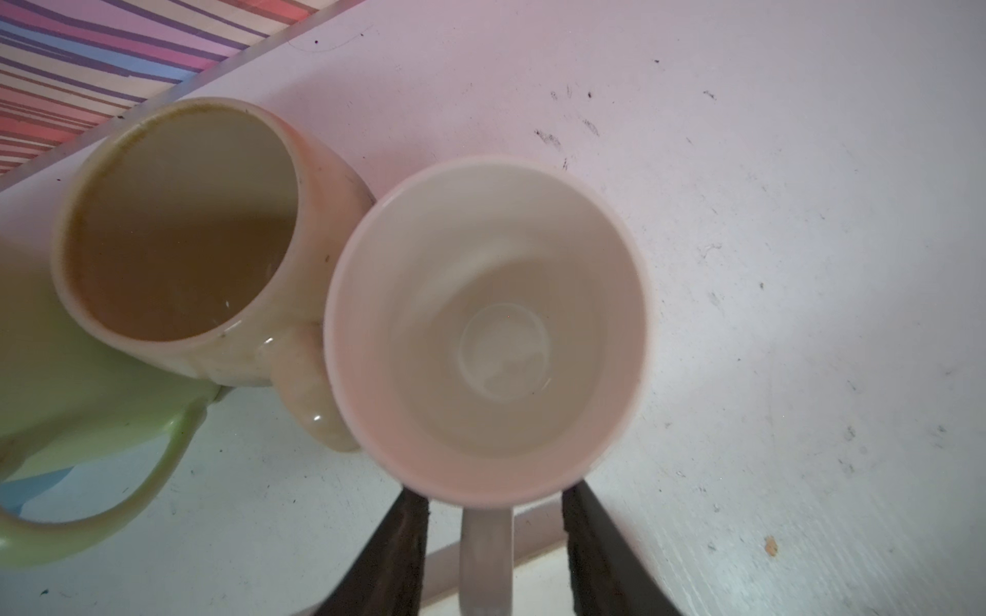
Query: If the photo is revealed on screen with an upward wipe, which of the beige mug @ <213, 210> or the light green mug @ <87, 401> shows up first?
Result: the light green mug
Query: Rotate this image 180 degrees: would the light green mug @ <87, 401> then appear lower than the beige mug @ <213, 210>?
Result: no
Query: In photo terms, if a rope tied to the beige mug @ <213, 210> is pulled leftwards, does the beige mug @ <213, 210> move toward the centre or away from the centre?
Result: away from the centre
